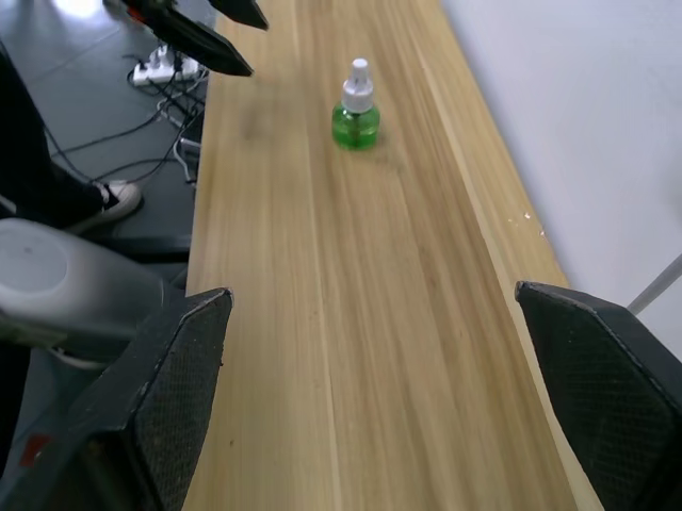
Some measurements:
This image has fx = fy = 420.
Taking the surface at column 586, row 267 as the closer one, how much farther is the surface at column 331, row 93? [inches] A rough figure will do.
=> 5 in.
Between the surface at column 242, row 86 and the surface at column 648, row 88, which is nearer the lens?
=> The surface at column 648, row 88.
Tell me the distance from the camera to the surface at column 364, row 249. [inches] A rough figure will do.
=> 13 in.
